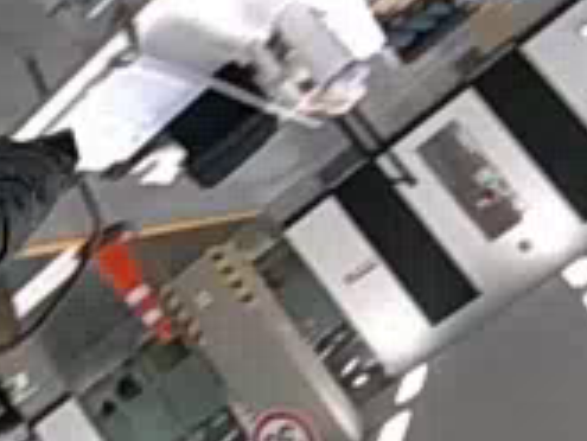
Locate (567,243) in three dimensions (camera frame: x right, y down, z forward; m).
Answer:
(3.313, 0.290, 9.997)

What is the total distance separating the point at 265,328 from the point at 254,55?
22.910ft

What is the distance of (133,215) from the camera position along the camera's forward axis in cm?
547.4

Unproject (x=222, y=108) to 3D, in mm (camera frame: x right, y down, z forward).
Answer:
(-140, -215, 1480)

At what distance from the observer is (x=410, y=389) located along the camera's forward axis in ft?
30.737

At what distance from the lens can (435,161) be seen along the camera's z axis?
10.379 metres

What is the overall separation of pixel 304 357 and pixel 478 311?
2872 mm

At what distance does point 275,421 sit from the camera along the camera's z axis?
5.003m

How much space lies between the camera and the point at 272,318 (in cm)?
842.4

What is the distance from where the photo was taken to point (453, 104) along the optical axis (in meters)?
10.288

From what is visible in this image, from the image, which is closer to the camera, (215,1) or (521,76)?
(215,1)

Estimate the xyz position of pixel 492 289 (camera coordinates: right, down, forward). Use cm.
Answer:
(247.5, 88.6, 1018.3)

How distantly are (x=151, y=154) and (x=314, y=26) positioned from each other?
1.433 ft

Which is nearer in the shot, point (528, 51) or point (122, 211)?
point (122, 211)

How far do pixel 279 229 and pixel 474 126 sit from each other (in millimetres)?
2873

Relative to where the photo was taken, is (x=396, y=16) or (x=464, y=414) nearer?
(x=396, y=16)

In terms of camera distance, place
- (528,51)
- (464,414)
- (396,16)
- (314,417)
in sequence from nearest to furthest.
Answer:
1. (396,16)
2. (464,414)
3. (314,417)
4. (528,51)

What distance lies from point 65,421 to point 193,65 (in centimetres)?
956.5

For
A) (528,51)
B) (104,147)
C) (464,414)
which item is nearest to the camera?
(104,147)

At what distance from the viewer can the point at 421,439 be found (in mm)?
6892

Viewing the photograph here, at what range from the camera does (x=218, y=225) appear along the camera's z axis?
8.043 m

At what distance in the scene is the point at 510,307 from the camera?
10059 millimetres

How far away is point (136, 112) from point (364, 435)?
7.679 meters
